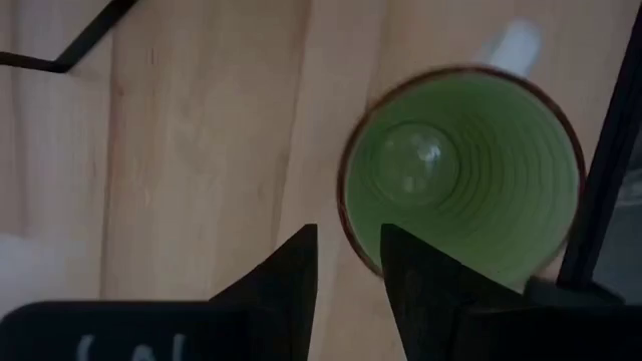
Query: In 3D, how far are the fingertips from the handle at <516, 48>? Reply in plain English.
Result: Measured from the fingertips, the handle at <516, 48> is 184 millimetres away.
Query: Fingertips: closer than 160 millimetres to the black rail at <602, 171>?
Result: no
